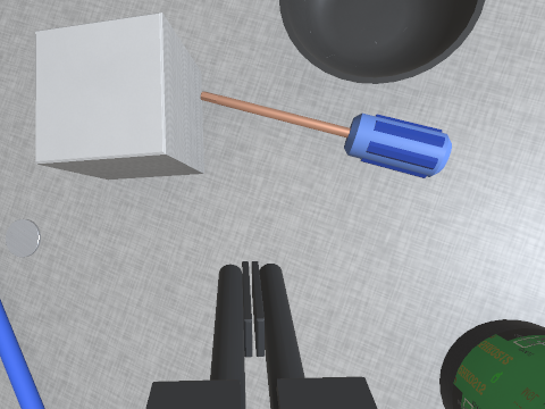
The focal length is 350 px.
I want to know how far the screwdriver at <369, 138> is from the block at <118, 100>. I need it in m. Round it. The block at <118, 100> lies at a distance from the screwdriver at <369, 138> of about 0.12 metres.
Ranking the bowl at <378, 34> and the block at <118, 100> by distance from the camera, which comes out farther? When the bowl at <378, 34> and the block at <118, 100> are compared by camera distance, the farther is the bowl.
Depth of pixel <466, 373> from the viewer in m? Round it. The distance from the camera to pixel <466, 373> is 0.16 metres.
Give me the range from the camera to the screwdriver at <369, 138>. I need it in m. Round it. The camera is separated from the screwdriver at <369, 138> by 0.17 metres.
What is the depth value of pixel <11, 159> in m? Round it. From the viewpoint of this photo, pixel <11, 159> is 0.21 metres away.
